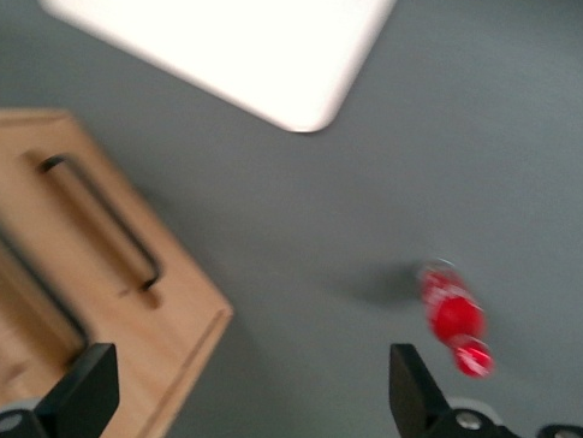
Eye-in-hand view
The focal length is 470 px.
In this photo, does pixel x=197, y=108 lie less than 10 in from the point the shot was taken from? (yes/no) No
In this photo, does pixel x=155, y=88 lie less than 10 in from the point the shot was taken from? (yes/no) No
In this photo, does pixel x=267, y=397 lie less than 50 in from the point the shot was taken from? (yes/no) Yes
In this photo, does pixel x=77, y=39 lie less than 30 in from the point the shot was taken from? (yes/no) Yes
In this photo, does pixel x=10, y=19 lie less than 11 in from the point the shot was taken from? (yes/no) No
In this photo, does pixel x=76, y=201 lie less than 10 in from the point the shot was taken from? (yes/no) No
